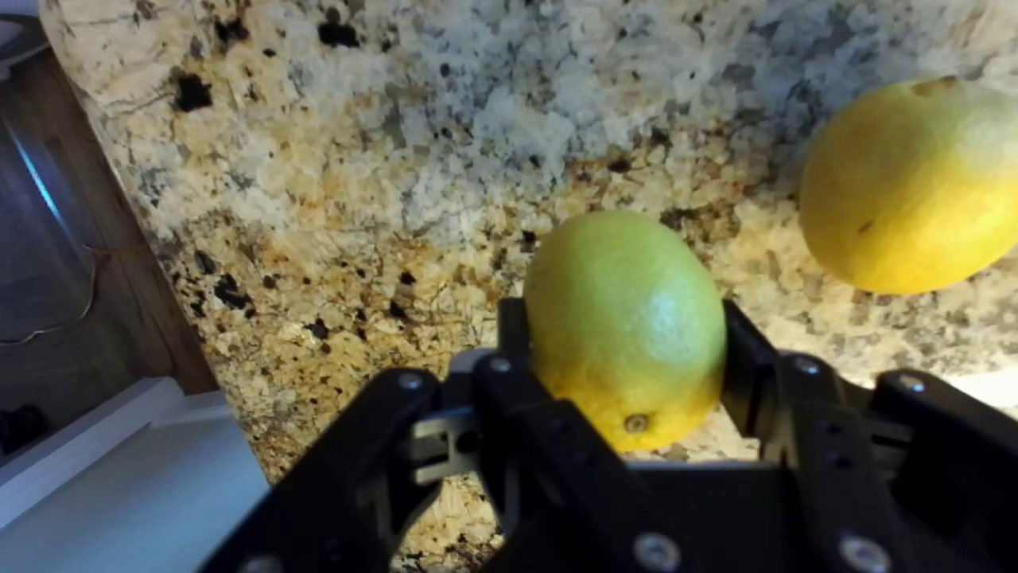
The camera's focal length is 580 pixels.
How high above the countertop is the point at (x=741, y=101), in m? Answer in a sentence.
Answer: Its height is 0.000 m.
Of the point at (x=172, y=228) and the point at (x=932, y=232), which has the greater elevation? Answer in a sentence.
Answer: It's the point at (x=932, y=232).
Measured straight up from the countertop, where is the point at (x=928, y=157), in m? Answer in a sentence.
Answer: It's 0.055 m up.
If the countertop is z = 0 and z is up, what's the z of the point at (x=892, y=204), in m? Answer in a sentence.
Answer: It's 0.055 m up.
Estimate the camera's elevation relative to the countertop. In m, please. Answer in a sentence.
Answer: The camera is at 0.222 m.
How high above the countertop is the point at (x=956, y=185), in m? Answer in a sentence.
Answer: It's 0.057 m up.
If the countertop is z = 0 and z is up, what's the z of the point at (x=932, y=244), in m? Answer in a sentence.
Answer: Its height is 0.056 m.
